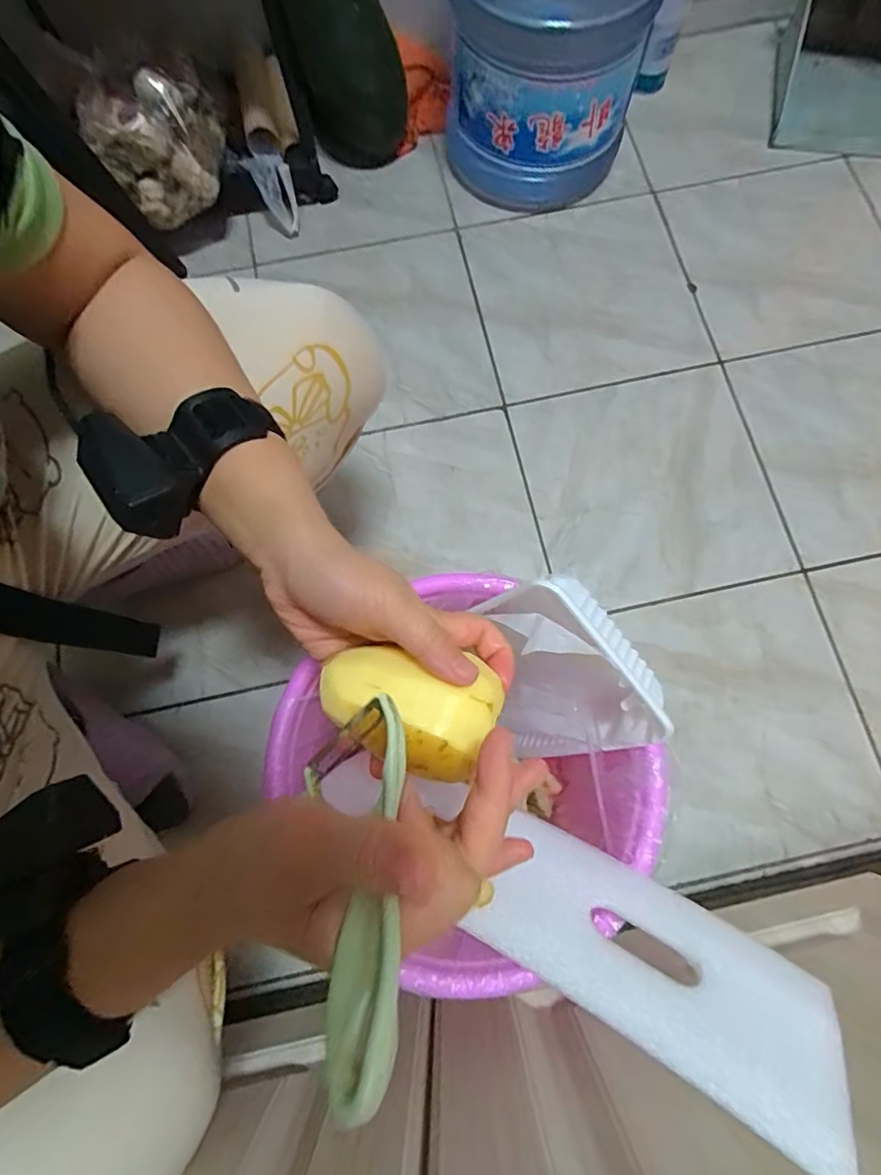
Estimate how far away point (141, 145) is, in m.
0.627
